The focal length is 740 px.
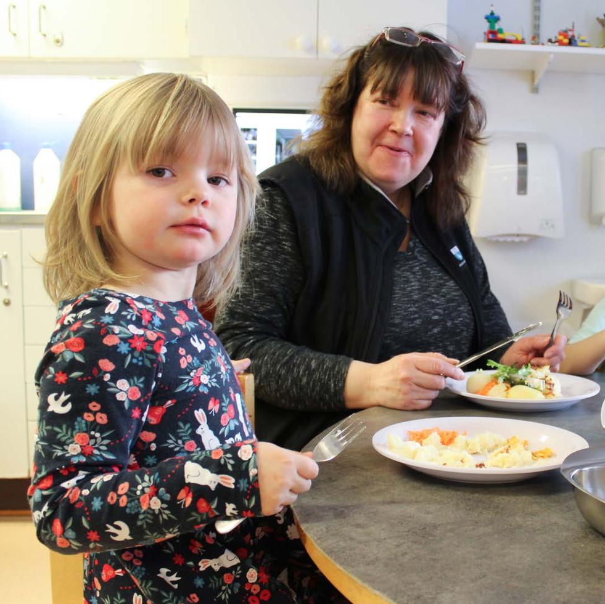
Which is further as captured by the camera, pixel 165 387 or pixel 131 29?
pixel 131 29

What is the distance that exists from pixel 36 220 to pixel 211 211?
2.08 meters

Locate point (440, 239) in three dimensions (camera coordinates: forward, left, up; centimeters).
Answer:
(155, -29, 13)

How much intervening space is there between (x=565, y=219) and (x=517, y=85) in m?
0.57

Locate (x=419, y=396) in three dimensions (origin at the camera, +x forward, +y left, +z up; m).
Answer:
(1.14, -0.18, -0.14)

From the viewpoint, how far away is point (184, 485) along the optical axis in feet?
2.24

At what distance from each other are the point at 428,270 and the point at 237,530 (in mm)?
787

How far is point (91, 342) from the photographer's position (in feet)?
2.37

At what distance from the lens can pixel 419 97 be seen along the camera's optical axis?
143 cm

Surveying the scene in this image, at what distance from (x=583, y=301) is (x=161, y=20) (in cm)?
196

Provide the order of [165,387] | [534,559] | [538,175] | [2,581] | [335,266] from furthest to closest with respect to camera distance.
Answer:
[538,175] → [2,581] → [335,266] → [165,387] → [534,559]

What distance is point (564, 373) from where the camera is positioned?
143 centimetres

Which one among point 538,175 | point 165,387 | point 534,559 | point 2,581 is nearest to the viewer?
point 534,559

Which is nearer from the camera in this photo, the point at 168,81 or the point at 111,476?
the point at 111,476

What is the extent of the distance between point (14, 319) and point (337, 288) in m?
1.77

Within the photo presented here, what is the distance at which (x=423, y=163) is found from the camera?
1.49 metres

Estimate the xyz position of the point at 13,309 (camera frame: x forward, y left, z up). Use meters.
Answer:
(2.76, 1.08, -0.03)

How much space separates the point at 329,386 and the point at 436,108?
0.61m

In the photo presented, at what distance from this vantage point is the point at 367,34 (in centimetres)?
275

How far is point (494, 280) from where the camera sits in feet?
9.85

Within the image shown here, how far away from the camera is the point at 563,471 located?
70 cm

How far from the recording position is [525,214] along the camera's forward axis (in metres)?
2.81

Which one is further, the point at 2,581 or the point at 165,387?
the point at 2,581
